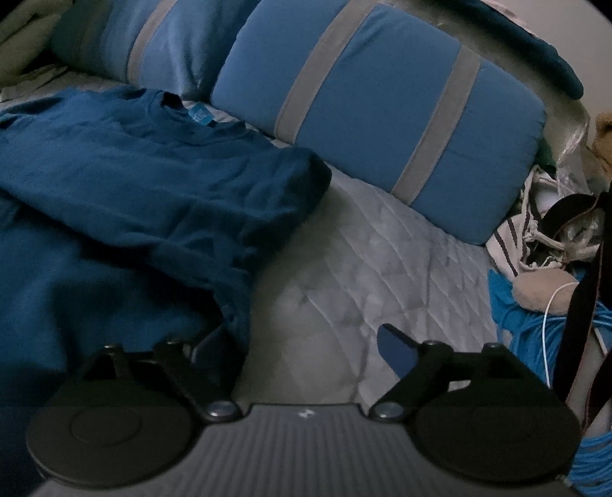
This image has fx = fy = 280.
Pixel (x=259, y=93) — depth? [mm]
around 427 millimeters
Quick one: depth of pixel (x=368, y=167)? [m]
around 0.432 meters
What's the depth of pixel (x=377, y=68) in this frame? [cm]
around 36.7 centimeters
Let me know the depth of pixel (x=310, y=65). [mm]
around 388 millimeters
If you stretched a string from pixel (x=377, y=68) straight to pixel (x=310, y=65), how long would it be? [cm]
around 11.0 centimeters
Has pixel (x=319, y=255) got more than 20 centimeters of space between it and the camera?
yes
